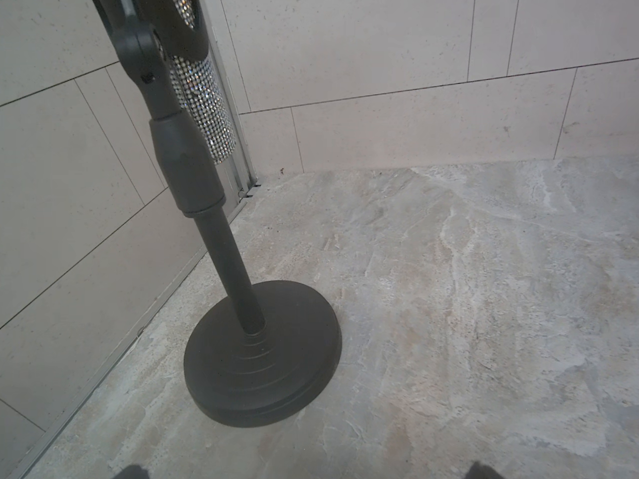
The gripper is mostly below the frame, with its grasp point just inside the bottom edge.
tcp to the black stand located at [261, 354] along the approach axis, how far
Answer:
Around 113 mm forward.
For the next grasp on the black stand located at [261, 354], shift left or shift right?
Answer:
I'd say left.
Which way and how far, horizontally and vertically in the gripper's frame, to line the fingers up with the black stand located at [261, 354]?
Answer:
The gripper should go 32 mm left and 49 mm down.
